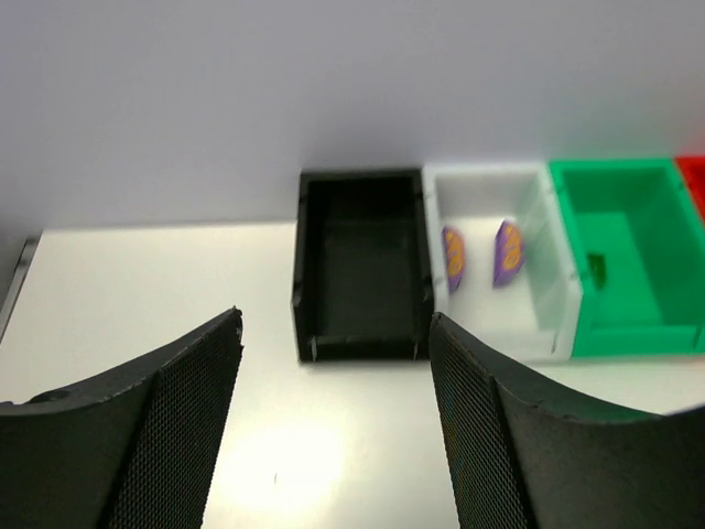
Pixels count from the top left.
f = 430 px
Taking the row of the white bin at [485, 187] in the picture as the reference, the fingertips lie below it.
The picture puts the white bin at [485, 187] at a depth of 439 mm.
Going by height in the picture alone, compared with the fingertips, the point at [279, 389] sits lower.
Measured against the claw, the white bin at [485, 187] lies right.
